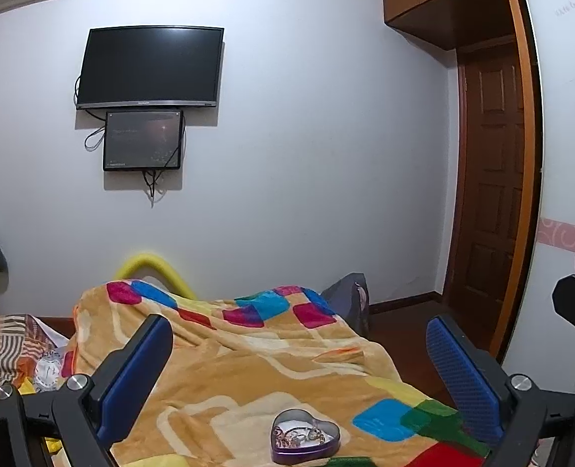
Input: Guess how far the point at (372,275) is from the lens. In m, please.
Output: 2.0
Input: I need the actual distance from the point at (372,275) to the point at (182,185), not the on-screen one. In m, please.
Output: 1.3
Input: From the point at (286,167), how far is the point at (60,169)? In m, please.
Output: 1.2
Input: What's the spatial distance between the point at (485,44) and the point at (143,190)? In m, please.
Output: 2.4
